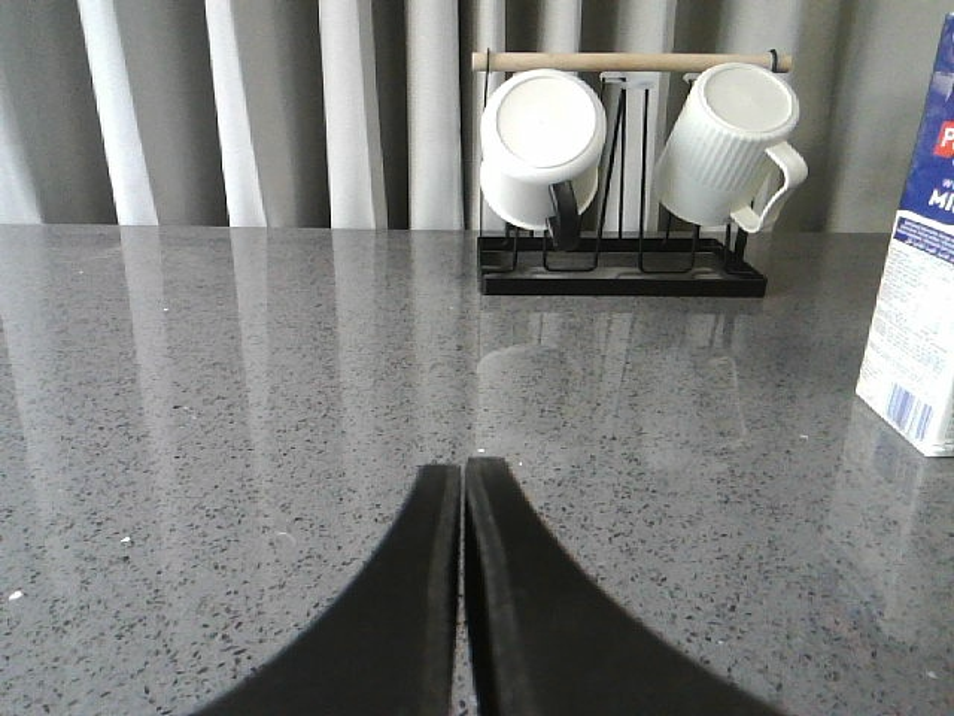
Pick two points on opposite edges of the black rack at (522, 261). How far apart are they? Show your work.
True size ≈ 17.5 cm
Edge pixels: (622, 294), (623, 74)
Size in the image = √((623 - 622)² + (294 - 74)²) = 220 px
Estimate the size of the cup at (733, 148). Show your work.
True size ≈ 9.8 cm
Edge pixels: (675, 122), (803, 180)
Size in the image = √((803 - 675)² + (180 - 122)²) = 141 px
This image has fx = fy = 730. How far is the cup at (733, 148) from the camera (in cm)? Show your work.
Depth = focal length × true size / size in the image = 730 × 9.8 / 141 = 50.7 cm
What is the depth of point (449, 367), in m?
0.446
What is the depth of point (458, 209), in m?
0.758
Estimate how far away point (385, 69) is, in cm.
73.4
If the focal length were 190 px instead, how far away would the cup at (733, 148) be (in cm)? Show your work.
Depth = focal length × true size / size in the image = 190 × 9.8 / 141 = 13.2 cm
